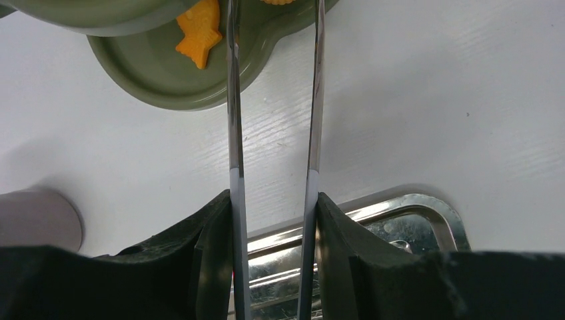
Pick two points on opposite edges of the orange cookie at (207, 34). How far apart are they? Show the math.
Physical size ~ 3.0 cm
Endpoints: (184, 34), (221, 34)
Size in the image = 221 - 184 = 37 px
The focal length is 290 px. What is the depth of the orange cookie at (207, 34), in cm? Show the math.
Depth = focal length * physical size / size in the image = 290 * 3.0 / 37 = 23.5 cm
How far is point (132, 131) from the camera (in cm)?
26.2
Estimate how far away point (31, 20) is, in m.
0.262
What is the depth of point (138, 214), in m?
0.275
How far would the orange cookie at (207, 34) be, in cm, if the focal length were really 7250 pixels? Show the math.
Depth = focal length * physical size / size in the image = 7250 * 3.0 / 37 = 587.8 cm
